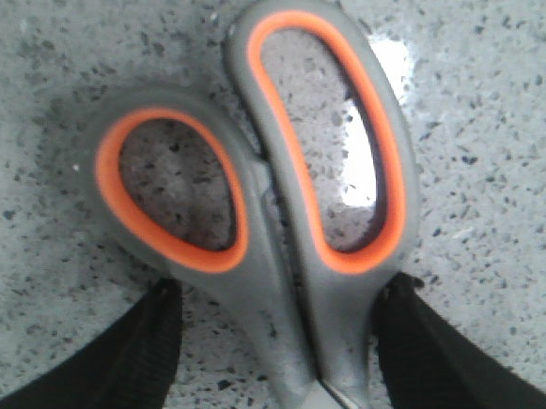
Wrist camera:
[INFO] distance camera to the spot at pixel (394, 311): 10.6 cm
